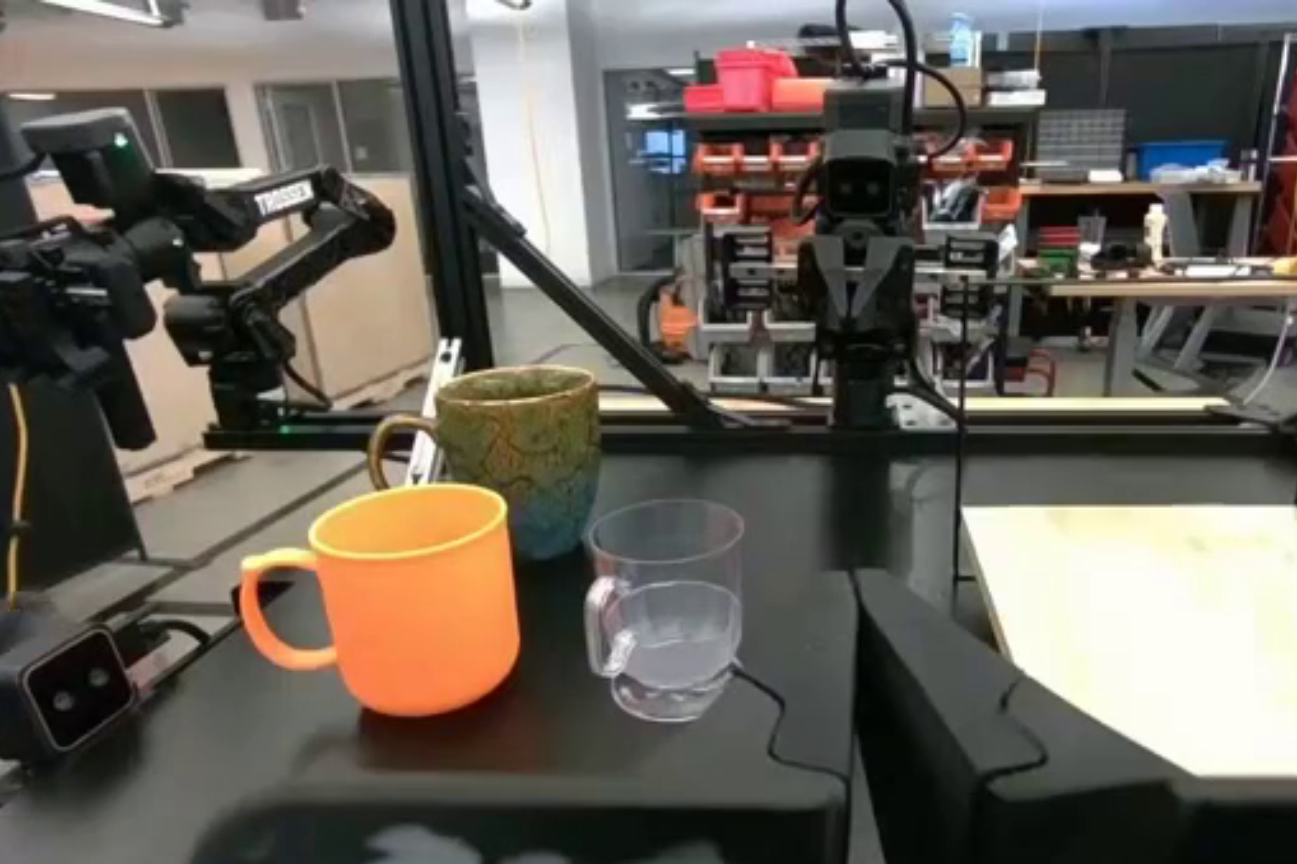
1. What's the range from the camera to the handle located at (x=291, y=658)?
Around 385 mm
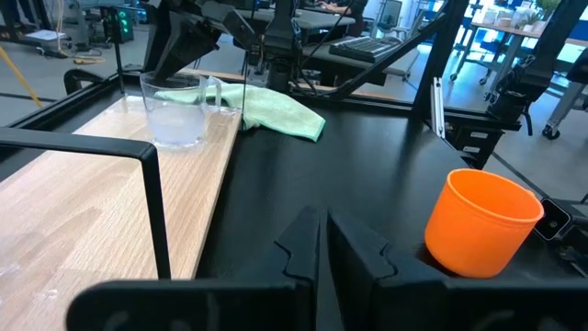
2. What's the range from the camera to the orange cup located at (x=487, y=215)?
Around 263 mm
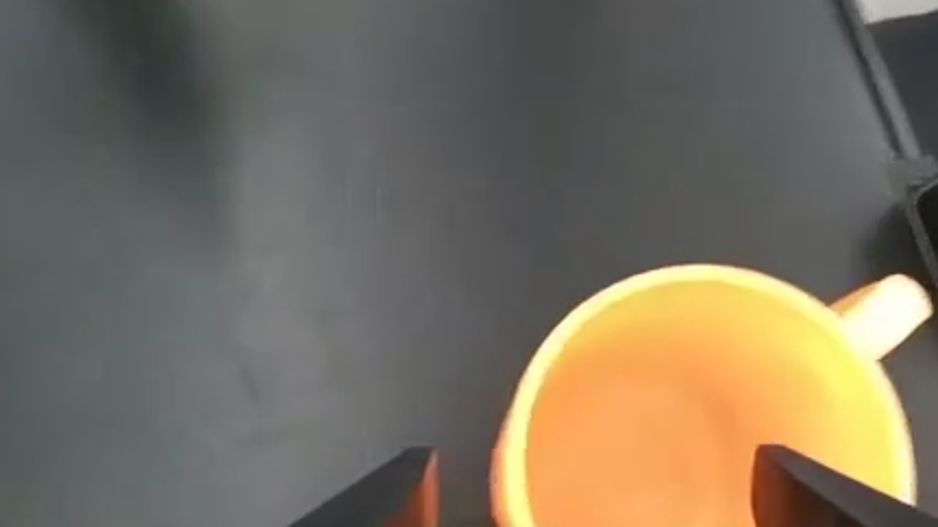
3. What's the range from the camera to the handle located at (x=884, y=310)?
Around 156 mm
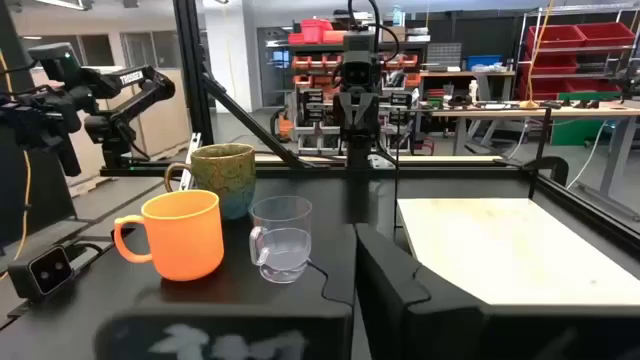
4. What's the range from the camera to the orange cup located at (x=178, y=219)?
Around 349 mm
